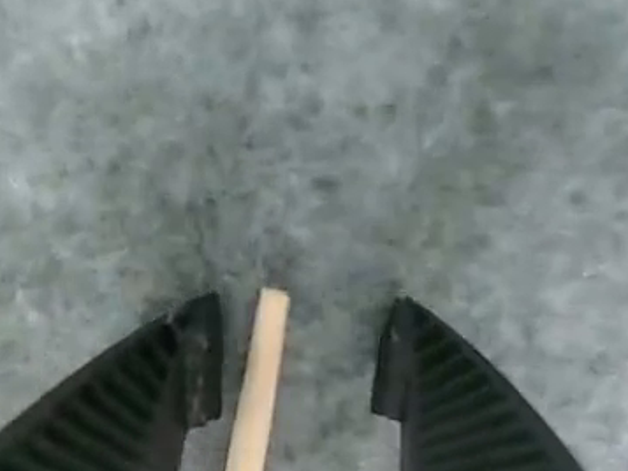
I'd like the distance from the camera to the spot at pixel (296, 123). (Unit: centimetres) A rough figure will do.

12

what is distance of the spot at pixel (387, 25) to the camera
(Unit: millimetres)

115

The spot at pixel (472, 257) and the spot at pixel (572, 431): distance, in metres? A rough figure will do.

0.04

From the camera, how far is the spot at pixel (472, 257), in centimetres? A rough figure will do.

13

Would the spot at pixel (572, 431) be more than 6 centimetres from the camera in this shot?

Yes

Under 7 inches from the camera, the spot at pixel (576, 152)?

Yes

